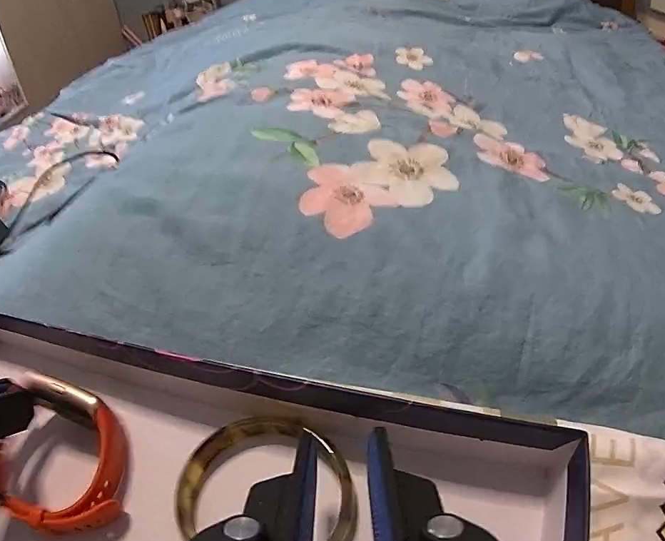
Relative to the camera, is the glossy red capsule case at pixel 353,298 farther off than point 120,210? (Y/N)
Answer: glossy red capsule case not found
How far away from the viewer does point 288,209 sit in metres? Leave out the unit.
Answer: 0.35
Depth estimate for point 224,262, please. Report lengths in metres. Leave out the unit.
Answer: 0.34
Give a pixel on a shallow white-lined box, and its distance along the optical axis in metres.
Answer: 479,464, 0.14 m
